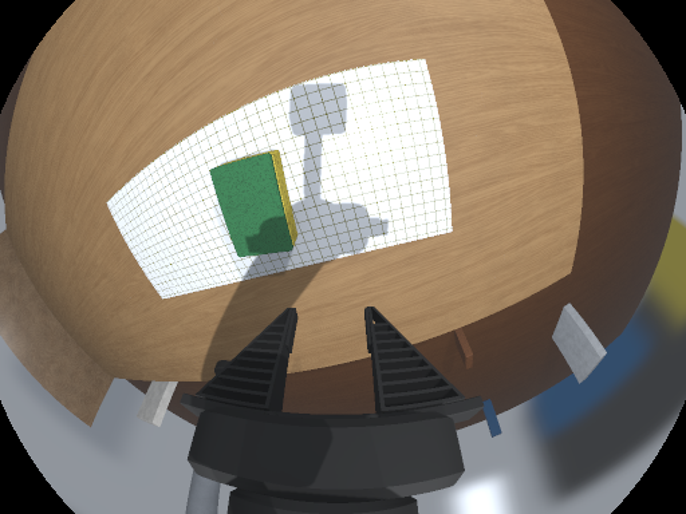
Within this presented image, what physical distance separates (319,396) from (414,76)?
6.976 feet

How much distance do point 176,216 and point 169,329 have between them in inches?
11.53

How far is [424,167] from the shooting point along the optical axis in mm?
226

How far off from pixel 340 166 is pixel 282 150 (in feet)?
0.210

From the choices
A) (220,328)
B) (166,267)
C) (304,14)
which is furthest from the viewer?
(220,328)

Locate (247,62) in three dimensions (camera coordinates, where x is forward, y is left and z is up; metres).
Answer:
(0.162, 0.098, 0.199)

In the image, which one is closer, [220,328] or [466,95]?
[466,95]

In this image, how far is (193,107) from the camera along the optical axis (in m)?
0.182

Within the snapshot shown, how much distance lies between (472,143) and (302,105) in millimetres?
187

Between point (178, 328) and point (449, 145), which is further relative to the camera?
point (178, 328)

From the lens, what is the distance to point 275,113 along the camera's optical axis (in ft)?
0.639

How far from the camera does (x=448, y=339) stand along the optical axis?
4.360 feet

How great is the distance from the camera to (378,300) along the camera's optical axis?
326mm

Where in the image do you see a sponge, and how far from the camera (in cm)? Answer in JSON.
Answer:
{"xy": [256, 204], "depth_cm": 21.1}

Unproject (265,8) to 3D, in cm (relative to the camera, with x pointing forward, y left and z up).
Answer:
(12.8, 7.9, 25.5)

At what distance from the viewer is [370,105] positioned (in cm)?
19.2

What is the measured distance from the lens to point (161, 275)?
30.3cm

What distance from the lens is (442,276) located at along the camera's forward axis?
0.997 feet
